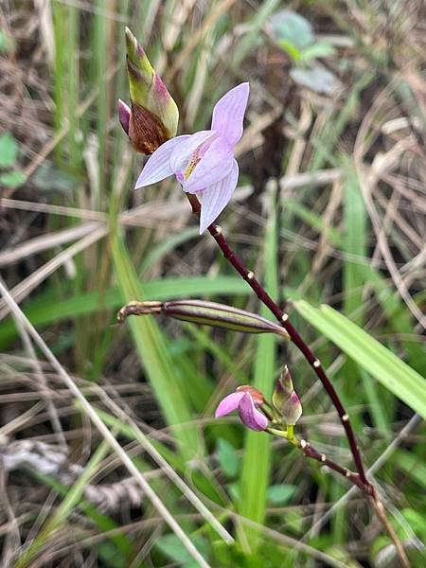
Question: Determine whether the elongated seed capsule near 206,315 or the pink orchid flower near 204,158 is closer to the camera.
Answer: the pink orchid flower

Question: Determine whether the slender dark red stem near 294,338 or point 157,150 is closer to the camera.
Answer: point 157,150

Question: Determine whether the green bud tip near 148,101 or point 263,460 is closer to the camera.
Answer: the green bud tip near 148,101

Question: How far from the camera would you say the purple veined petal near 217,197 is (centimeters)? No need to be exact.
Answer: approx. 23 cm

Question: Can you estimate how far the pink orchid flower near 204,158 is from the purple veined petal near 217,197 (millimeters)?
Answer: approx. 8 mm

